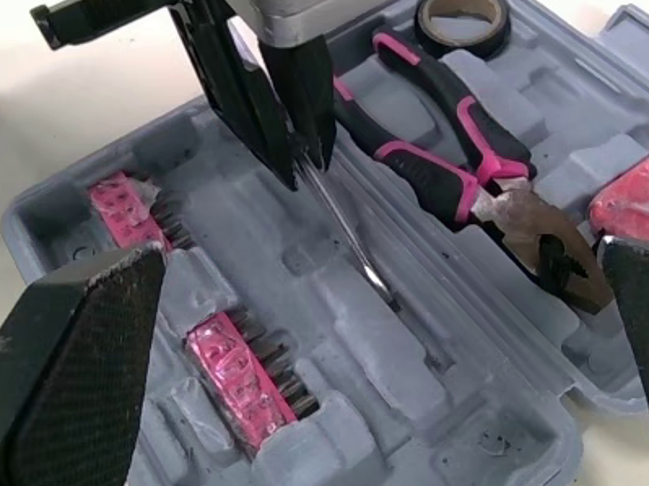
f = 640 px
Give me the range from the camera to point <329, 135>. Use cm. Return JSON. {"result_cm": 21.4}
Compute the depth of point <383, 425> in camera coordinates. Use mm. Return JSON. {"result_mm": 210}
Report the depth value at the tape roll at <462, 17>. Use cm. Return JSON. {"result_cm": 30.4}
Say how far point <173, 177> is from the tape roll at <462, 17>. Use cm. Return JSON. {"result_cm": 15.9}
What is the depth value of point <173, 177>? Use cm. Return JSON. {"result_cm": 26.3}
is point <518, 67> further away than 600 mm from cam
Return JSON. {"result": false}
